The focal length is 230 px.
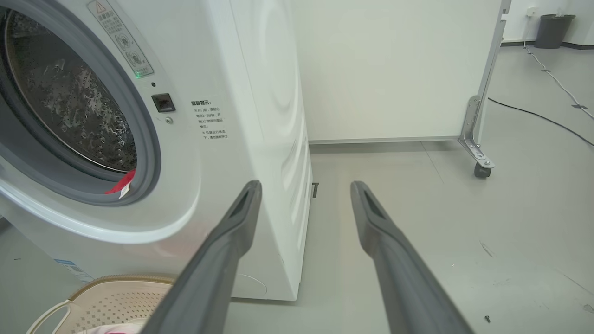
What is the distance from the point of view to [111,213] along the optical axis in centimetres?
42.9

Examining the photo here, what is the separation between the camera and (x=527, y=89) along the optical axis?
54.54 inches

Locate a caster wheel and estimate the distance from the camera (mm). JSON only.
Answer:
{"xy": [483, 170], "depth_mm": 765}

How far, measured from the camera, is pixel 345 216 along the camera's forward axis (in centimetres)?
74.6

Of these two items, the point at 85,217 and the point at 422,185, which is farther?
the point at 422,185

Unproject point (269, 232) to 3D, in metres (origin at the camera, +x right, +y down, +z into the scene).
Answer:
(-0.040, 0.080, 0.374)

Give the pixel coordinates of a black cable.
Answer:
(534, 113)

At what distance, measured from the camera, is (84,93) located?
40.0cm

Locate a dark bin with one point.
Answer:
[550,29]

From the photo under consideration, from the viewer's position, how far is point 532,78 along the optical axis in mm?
1527

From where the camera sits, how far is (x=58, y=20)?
0.770 ft

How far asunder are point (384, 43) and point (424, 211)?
56.4 cm

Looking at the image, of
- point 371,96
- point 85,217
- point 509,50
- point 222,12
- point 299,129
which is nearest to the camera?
point 222,12

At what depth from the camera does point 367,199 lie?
101 mm

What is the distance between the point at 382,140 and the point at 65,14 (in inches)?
37.47

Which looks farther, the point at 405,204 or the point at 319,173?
the point at 319,173

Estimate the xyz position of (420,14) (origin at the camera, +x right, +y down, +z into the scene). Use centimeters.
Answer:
(39.2, -52.0, 67.9)

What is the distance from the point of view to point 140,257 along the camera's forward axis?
1.555 feet

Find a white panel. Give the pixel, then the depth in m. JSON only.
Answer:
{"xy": [394, 69], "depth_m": 0.785}

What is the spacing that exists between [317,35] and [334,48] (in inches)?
2.83

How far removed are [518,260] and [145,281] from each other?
881 mm
